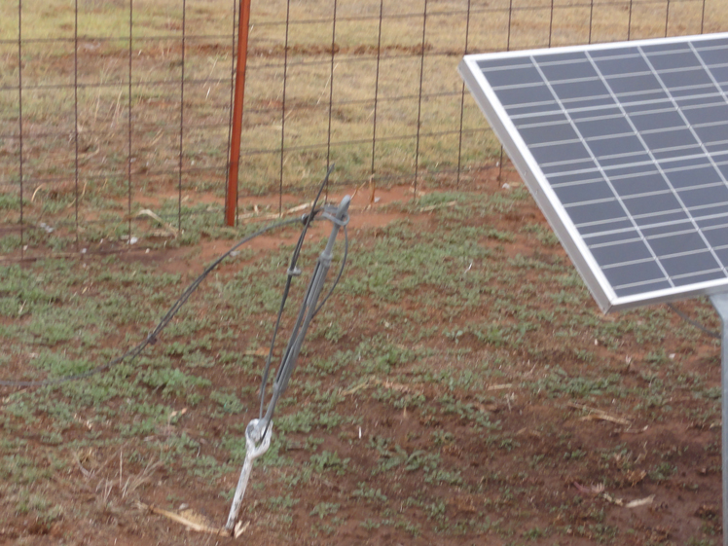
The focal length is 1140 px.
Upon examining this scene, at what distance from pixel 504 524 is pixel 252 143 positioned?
4624mm

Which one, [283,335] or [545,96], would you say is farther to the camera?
[283,335]

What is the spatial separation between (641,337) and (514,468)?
145 centimetres

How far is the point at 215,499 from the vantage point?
417 cm

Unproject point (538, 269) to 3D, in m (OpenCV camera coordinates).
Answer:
(0.98, -0.02, 6.39)

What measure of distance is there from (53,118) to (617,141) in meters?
5.58

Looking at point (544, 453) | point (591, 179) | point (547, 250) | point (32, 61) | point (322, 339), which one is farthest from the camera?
point (32, 61)

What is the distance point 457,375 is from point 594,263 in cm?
191

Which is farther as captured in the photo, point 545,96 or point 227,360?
point 227,360

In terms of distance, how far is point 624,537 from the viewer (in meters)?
4.11

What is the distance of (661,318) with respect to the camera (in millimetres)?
5881

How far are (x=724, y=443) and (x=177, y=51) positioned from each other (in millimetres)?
7444

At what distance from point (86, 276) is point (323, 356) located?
153 cm

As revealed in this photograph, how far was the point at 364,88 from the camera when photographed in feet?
31.3

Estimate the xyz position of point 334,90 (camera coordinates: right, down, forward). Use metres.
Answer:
(-0.24, -1.51, 9.37)

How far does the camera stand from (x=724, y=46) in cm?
431

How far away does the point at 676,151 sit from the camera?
384cm

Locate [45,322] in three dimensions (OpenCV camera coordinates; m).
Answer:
(-1.53, 0.24, 5.50)

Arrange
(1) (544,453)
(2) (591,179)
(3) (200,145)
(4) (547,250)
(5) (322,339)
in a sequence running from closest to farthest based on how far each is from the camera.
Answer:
(2) (591,179) < (1) (544,453) < (5) (322,339) < (4) (547,250) < (3) (200,145)

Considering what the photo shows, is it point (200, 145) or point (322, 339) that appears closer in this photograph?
point (322, 339)

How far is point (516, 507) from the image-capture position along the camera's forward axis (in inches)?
168

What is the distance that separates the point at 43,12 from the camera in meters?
11.0

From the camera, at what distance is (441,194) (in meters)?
7.37
